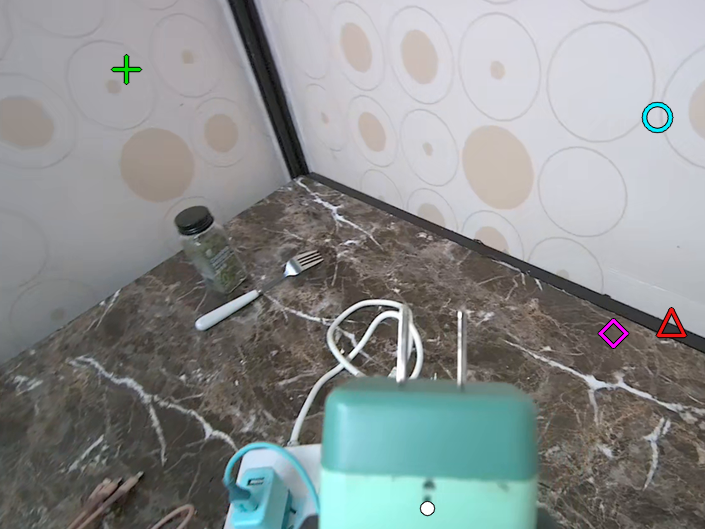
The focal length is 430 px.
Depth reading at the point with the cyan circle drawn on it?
354 mm
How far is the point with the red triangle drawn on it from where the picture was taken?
426 mm
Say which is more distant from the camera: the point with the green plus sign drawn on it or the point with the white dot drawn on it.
the point with the green plus sign drawn on it
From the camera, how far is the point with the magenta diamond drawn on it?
416 mm
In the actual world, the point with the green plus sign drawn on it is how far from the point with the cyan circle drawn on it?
668 mm
